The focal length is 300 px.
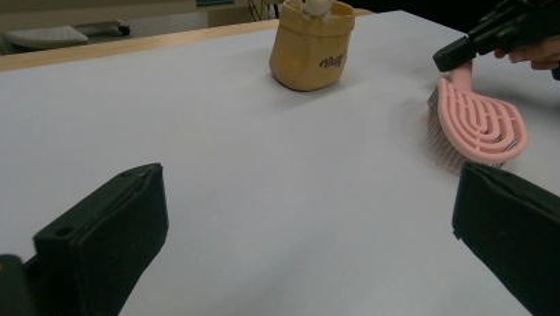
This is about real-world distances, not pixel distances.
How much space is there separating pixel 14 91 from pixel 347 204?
30.8 cm

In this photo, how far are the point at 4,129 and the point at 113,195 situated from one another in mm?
238

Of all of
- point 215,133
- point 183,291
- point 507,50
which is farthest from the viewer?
point 507,50

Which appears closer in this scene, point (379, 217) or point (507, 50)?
point (379, 217)

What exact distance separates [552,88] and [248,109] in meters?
0.417

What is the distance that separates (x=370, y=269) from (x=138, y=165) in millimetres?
170

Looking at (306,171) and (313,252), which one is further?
(306,171)

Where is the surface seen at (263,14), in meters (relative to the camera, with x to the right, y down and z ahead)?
(-0.093, -0.806, 1.659)

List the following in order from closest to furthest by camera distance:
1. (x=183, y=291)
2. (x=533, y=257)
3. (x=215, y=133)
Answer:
(x=533, y=257)
(x=183, y=291)
(x=215, y=133)

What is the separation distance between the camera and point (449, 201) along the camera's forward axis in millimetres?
220

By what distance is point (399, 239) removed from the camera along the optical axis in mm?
190

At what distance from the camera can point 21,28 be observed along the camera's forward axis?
1.068 m

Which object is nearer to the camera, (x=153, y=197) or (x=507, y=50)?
(x=153, y=197)

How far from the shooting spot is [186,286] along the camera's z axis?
0.153 meters

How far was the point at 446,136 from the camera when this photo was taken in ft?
0.828

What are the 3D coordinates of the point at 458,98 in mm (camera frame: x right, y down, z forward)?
(166, -56, 276)

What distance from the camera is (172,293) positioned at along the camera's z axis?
149 mm

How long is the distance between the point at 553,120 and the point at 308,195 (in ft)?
1.056

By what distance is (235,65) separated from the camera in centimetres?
35.7

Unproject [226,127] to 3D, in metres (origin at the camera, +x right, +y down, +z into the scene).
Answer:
(-0.047, -0.027, 0.261)

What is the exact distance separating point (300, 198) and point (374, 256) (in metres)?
0.059

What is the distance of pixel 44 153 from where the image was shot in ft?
0.699

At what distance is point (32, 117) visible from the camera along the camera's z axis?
0.793 ft
